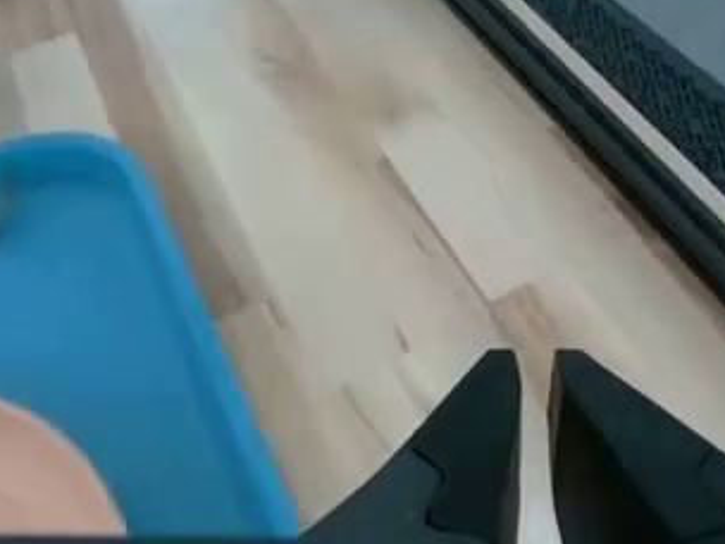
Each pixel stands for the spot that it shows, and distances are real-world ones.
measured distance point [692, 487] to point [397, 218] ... 35 centimetres
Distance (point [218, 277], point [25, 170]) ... 13 centimetres
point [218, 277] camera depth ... 40 centimetres
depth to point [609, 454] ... 8 centimetres
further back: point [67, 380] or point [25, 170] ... Point [25, 170]
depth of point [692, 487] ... 6 centimetres
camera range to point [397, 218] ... 41 centimetres
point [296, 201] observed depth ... 42 centimetres
